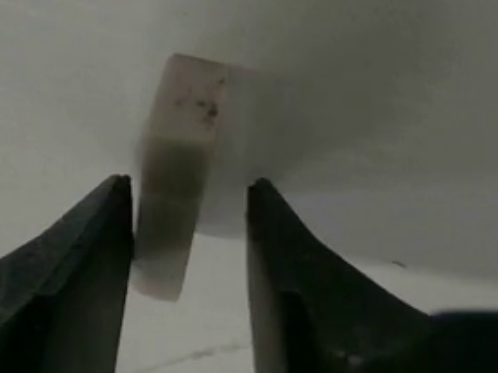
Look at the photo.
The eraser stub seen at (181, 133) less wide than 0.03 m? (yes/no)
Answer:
Yes
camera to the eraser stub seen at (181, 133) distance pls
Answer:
120 mm
